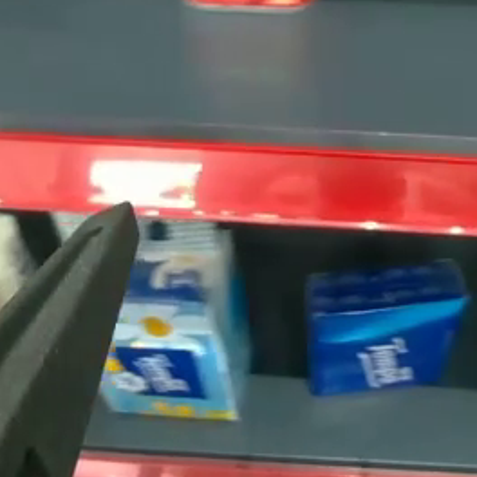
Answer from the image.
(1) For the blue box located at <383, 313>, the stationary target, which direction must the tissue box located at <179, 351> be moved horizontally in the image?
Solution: Right.
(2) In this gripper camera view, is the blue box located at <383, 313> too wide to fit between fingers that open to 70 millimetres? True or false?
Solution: True.
